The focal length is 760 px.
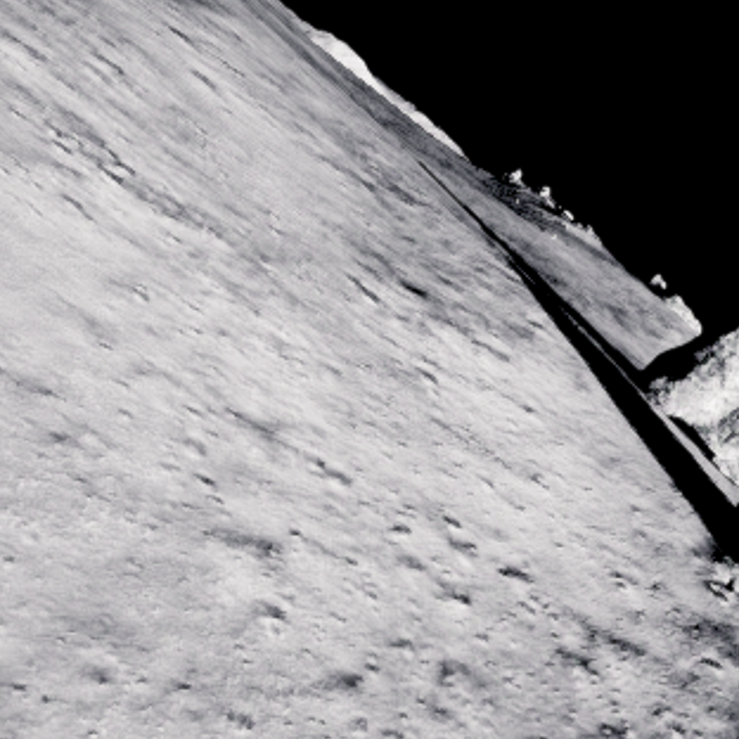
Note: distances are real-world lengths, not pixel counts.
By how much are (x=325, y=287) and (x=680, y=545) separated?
16427mm

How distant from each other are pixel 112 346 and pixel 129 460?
2.54 meters

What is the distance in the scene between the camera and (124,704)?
9.86 metres

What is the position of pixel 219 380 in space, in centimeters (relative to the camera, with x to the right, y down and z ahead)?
(-305, 28, 1618)

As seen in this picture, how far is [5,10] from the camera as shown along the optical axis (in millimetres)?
20011

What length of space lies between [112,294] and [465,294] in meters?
18.5

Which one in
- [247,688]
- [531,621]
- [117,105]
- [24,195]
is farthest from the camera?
[117,105]

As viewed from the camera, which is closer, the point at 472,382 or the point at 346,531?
the point at 346,531

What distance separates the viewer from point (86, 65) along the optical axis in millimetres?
20934

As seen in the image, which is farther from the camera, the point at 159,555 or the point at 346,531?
the point at 346,531

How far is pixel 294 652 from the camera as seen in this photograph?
12567 mm

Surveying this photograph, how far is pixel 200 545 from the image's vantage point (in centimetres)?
1278

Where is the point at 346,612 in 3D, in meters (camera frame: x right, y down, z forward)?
(-0.38, 4.61, 14.07)

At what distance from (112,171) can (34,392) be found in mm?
7697

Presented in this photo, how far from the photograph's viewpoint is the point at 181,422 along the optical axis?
47.5 ft

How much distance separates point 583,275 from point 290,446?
2681 inches

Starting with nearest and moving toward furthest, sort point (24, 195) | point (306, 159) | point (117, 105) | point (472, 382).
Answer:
point (24, 195)
point (117, 105)
point (472, 382)
point (306, 159)

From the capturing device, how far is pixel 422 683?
557 inches

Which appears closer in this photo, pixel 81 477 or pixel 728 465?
pixel 81 477

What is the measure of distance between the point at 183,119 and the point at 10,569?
16271 mm

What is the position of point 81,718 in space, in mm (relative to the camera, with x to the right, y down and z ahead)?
(-3481, 4306, 9348)

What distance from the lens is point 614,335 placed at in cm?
5933

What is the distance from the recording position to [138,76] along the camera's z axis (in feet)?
74.8
